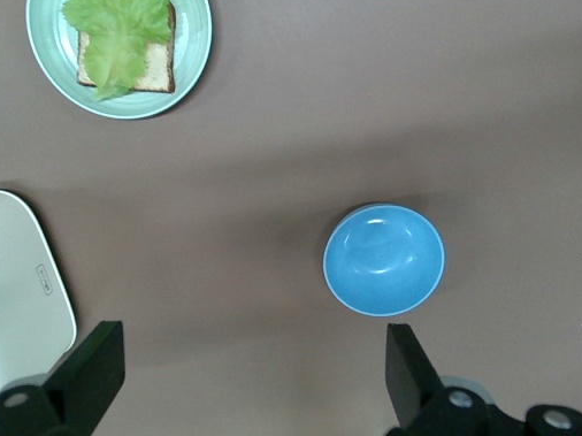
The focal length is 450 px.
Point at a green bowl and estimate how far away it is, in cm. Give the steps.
Pixel: (53, 38)
Edges: (27, 21), (211, 21)
Apparent span = 211 - 27 = 184 px
Real span ~ 19.6 cm
Depth = focal length * real span / apparent span = 450 * 19.6 / 184 = 47.9 cm
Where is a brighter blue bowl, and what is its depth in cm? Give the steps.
Pixel: (385, 252)
Edges: (328, 242), (439, 279)
Apparent span = sqrt((439 - 328)**2 + (279 - 242)**2) = 117 px
Real span ~ 13.4 cm
Depth = focal length * real span / apparent span = 450 * 13.4 / 117 = 51.5 cm
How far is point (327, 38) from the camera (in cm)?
49.4
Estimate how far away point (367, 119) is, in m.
0.514
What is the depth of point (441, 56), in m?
0.495
